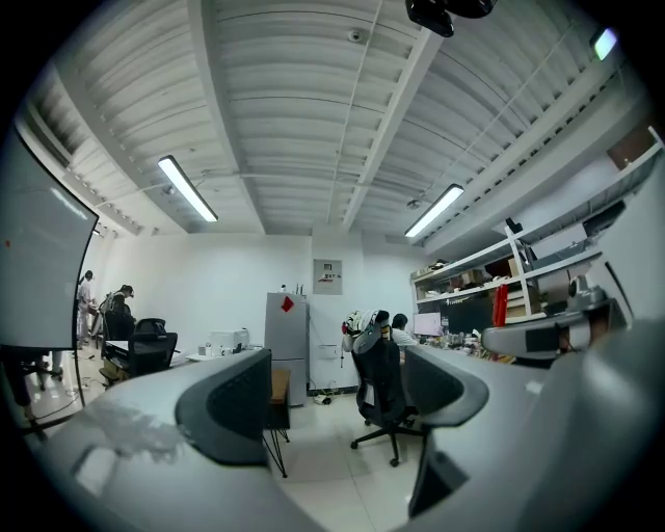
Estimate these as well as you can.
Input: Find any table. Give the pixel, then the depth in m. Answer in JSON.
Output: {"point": [280, 387], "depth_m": 0.84}
